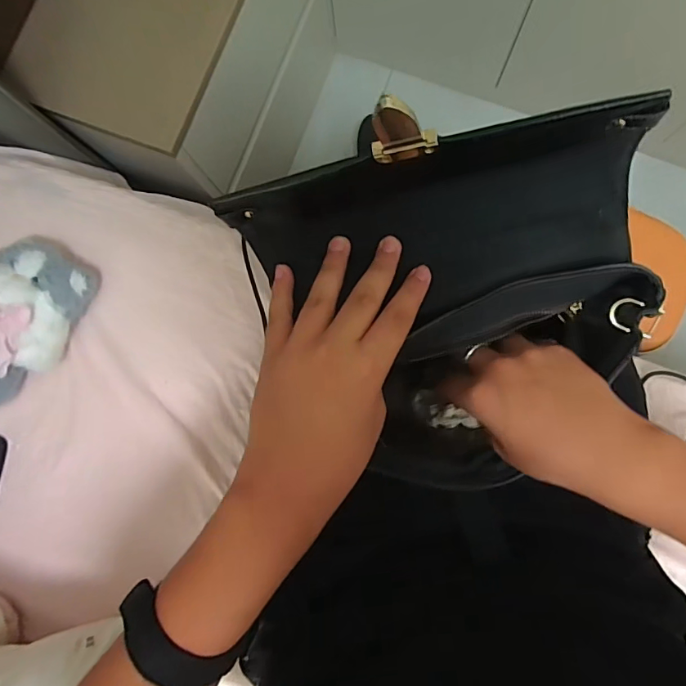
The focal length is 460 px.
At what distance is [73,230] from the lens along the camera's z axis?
554 millimetres

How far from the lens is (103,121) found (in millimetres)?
674

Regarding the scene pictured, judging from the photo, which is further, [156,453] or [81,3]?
[81,3]

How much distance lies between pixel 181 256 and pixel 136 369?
0.137 meters

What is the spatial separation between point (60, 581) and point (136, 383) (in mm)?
211

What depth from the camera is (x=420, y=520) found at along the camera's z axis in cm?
39.6

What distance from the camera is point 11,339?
0.493 metres

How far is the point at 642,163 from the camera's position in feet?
3.158

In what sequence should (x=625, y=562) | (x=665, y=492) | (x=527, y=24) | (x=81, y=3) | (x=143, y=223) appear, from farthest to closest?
(x=527, y=24), (x=81, y=3), (x=143, y=223), (x=625, y=562), (x=665, y=492)

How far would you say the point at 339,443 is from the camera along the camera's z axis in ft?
0.814

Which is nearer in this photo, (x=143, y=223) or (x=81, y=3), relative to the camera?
(x=143, y=223)

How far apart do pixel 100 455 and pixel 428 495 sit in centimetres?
35.7

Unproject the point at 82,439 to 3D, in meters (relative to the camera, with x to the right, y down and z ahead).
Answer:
(-0.281, 0.104, 0.529)

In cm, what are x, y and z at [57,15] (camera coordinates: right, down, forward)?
(-39.4, -45.6, 65.2)

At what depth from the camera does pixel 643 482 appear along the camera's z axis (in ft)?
0.814

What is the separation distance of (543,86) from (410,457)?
0.935 metres

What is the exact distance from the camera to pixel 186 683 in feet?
0.853

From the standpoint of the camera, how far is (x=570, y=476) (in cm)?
26.9

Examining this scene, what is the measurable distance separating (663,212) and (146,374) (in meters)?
1.138

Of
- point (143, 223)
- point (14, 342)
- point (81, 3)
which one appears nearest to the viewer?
point (14, 342)

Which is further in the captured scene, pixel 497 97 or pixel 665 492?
pixel 497 97

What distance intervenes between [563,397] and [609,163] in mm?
140

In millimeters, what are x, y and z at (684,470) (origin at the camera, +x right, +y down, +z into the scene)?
(188, 70, 243)
